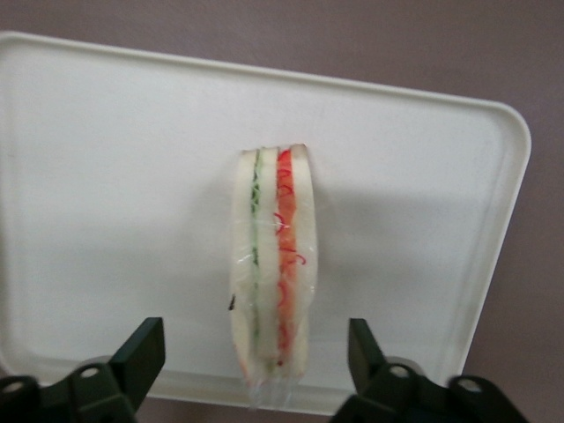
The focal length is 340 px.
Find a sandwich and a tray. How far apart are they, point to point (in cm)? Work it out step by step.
Sandwich: pixel (272, 291), depth ≈ 19.3 cm
Tray: pixel (115, 176), depth ≈ 24.5 cm
Offset in the image plane ≈ 13.5 cm
Depth offset = 24.5 - 19.3 = 5.2 cm
Total distance = √(offset in the image plane² + depth offset²) = √(13.5² + 5.2²) = 14.5 cm
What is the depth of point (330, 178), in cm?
24.7
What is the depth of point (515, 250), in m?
0.26
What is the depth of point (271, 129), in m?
0.24
